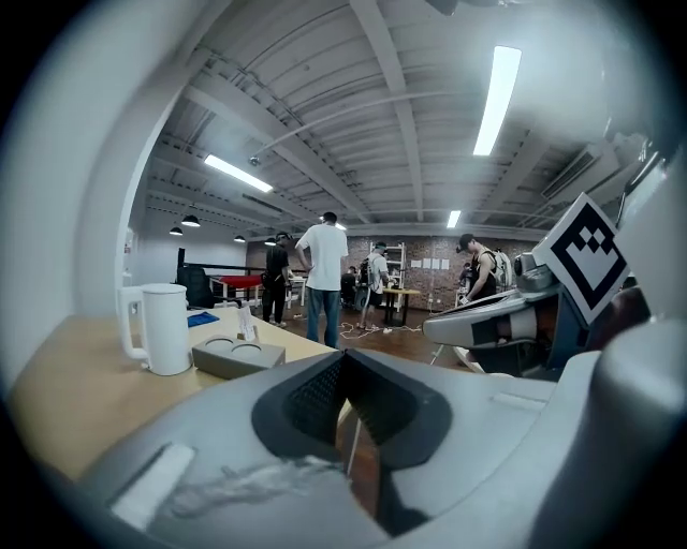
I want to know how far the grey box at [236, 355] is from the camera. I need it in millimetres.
Somewhere near 335 mm.
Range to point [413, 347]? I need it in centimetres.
I'd say 214.3 cm.
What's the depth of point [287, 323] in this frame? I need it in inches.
That's 110.3 in.
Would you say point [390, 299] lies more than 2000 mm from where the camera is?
yes
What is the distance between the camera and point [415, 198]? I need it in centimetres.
Maybe 313.1 cm.
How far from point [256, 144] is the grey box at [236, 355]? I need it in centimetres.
Somewhere around 301.1 cm.
